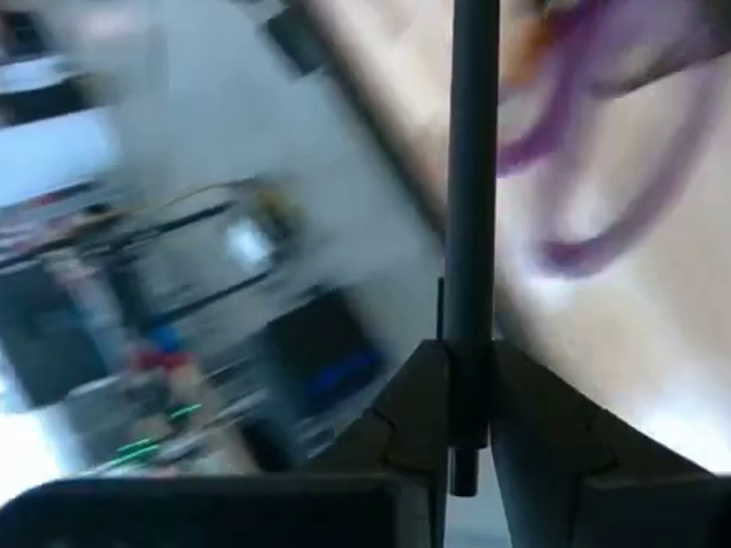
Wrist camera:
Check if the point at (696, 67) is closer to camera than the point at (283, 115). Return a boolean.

true

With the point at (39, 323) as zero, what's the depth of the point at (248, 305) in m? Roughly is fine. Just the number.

0.5

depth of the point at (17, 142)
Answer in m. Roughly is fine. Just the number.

4.0

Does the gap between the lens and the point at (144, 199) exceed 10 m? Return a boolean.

false

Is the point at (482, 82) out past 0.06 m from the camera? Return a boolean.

true

